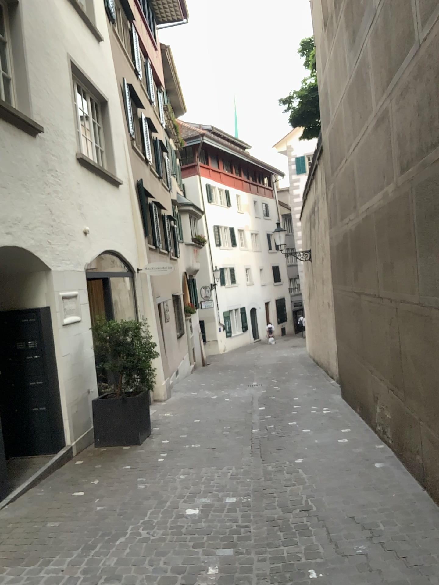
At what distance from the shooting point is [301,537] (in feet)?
10.8

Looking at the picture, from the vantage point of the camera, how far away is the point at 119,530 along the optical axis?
3621 mm

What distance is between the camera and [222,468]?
16.0ft

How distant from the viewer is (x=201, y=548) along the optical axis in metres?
3.25

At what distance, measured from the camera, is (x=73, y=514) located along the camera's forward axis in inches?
157

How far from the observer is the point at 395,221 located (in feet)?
12.5

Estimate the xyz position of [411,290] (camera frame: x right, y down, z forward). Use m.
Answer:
(1.40, 0.00, 3.60)

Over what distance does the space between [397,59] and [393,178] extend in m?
0.85

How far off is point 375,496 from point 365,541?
708 millimetres

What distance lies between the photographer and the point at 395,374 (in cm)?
430

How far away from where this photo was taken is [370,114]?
14.5 feet

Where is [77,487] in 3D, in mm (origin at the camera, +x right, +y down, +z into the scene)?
(-1357, 1866, 4680)

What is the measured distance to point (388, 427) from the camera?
184 inches

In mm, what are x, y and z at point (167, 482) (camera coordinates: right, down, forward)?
(-502, 1799, 4621)
